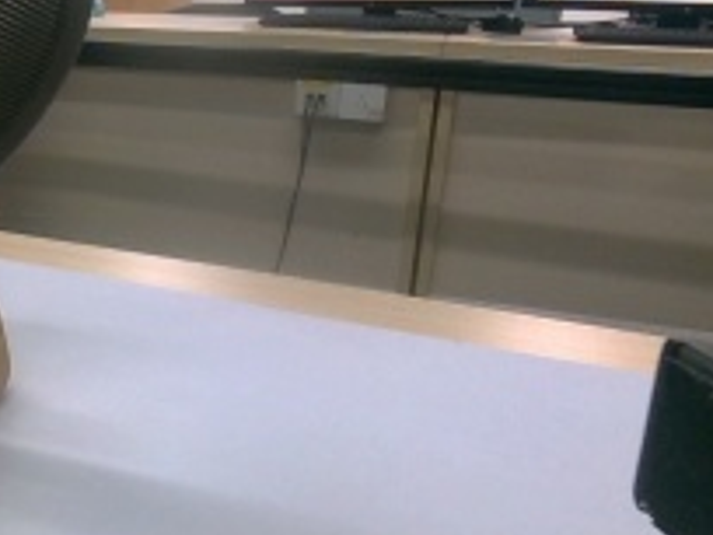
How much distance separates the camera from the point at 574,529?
0.916ft

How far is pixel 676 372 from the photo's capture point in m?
0.09

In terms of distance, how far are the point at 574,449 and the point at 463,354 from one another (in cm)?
8.7

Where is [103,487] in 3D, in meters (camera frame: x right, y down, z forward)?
(-0.095, 0.083, 0.269)

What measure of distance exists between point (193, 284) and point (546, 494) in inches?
11.64

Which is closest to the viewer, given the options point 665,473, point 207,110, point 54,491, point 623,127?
point 665,473

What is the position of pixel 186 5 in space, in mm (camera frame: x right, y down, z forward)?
(-471, -725, 2088)

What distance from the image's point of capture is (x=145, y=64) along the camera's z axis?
150.2 centimetres

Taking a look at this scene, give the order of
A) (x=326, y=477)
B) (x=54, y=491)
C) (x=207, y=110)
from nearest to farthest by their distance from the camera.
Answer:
(x=54, y=491) < (x=326, y=477) < (x=207, y=110)

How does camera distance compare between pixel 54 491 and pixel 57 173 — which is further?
pixel 57 173

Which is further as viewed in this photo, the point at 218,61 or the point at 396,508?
the point at 218,61

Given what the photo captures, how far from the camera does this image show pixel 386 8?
1.79 m

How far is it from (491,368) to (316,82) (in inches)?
45.61

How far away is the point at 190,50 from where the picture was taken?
4.791 feet

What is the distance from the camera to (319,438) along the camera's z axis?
315mm

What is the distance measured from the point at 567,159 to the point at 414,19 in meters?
0.47

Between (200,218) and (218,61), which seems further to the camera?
(200,218)

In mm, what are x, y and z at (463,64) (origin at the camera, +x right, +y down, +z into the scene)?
(172, -345, 1380)

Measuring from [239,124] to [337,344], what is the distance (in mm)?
1209

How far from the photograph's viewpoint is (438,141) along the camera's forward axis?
1485 millimetres

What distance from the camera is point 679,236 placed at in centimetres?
145.2

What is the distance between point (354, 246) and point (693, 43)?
669 mm

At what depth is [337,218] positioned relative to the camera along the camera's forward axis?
157.4cm
